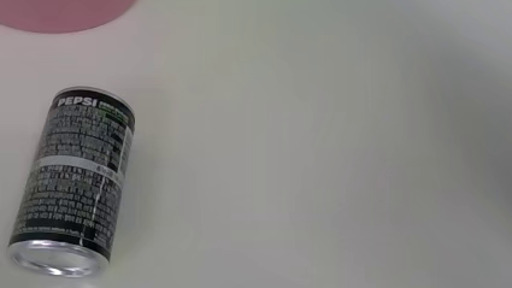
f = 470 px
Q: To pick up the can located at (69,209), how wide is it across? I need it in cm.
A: That'd be about 5 cm.
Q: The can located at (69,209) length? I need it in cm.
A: 11 cm.
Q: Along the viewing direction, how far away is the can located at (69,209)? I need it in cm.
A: About 25 cm.
